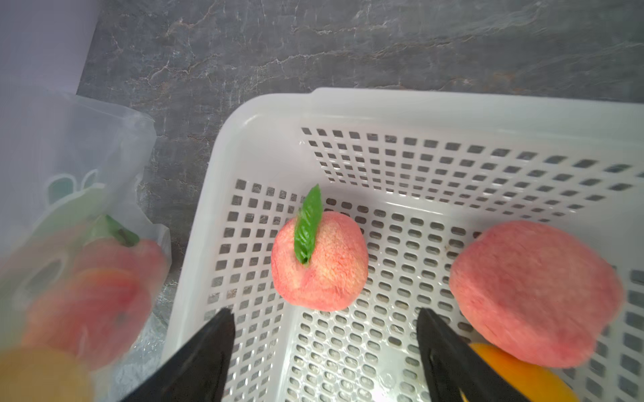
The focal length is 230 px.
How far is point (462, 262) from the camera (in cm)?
14.2
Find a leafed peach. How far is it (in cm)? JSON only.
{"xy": [324, 267], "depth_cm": 14.4}
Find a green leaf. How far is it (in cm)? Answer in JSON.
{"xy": [308, 226], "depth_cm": 15.1}
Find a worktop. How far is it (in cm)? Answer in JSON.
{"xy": [313, 45], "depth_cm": 25.2}
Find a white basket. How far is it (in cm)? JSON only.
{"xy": [383, 100], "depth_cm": 11.1}
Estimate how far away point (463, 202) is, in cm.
16.6
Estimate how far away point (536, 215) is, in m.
0.149
